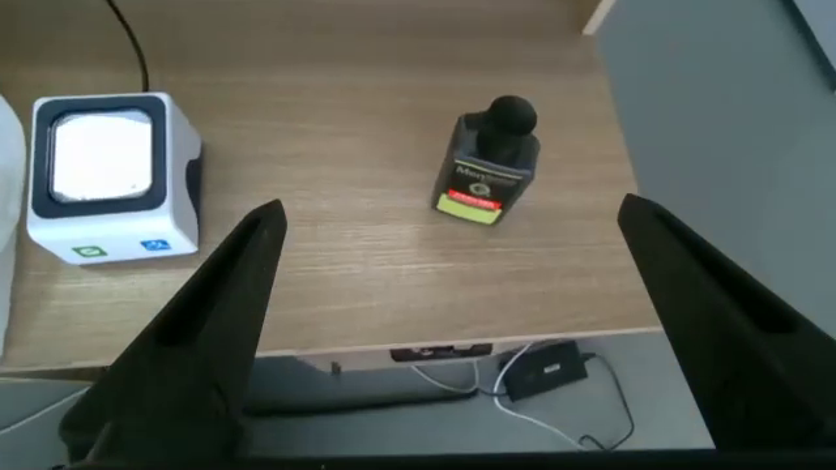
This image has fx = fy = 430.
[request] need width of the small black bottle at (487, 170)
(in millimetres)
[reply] Somewhere near 64 millimetres.
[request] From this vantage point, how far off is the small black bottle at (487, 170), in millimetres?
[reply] Its depth is about 307 millimetres.
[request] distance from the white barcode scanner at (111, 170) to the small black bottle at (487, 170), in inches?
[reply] roughly 10.7 inches
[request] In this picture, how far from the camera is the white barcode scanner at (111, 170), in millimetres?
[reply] Approximately 304 millimetres.
